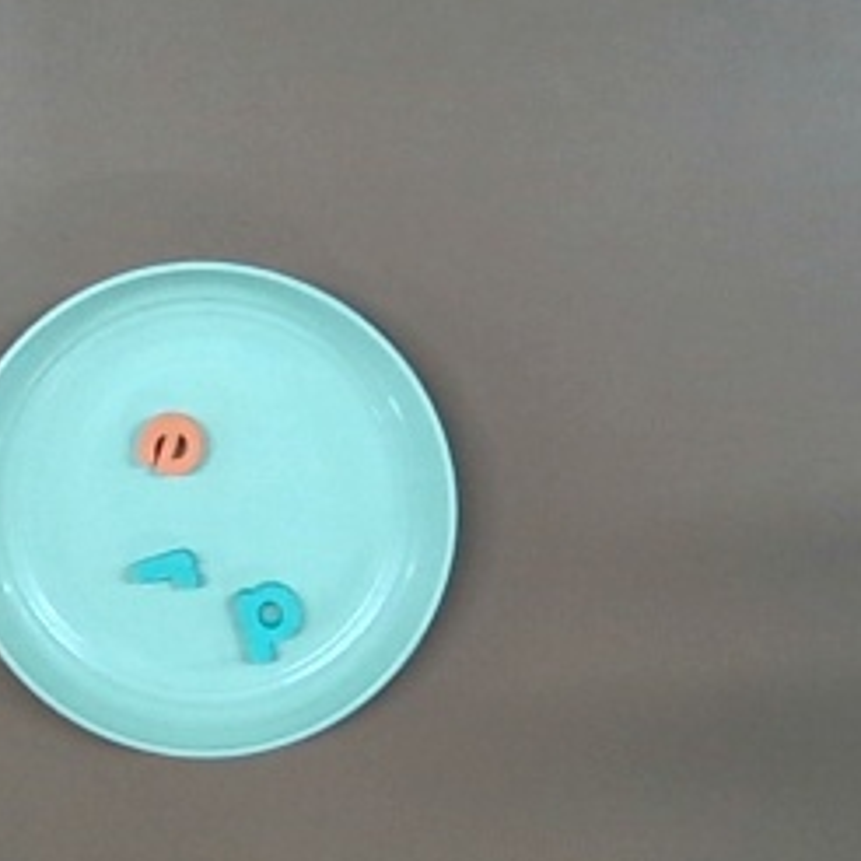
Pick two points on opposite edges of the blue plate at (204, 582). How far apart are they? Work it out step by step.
True size ~ 19.8 cm
Edge pixels: (204, 264), (204, 754)
Size in pixels = 754 - 264 = 490 px
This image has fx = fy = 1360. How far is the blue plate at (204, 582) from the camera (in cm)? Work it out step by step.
Depth = focal length * true size / size in pixels = 1360 * 19.8 / 490 = 55.0 cm
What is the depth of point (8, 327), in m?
0.546
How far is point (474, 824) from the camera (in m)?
0.584
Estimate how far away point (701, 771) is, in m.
0.580
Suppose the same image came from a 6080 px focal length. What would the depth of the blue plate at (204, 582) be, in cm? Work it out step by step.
Depth = focal length * true size / size in pixels = 6080 * 19.8 / 490 = 245.7 cm
